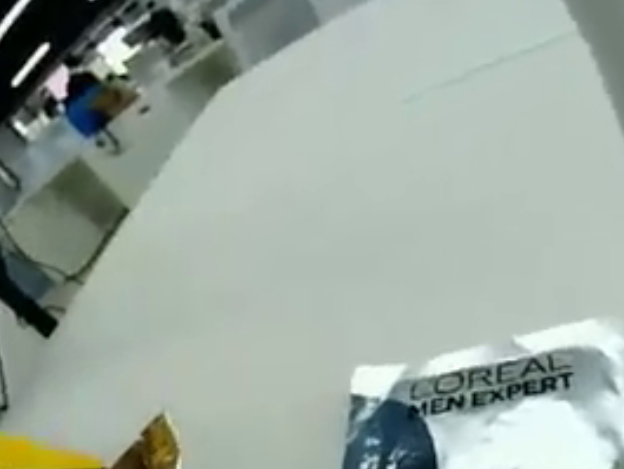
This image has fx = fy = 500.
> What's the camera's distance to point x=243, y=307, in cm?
32.0 cm
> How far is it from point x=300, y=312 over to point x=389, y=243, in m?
0.065 m
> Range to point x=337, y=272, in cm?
29.3 cm
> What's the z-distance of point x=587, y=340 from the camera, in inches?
6.4 in
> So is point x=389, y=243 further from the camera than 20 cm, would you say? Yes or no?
yes
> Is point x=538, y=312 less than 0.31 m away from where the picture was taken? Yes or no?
yes
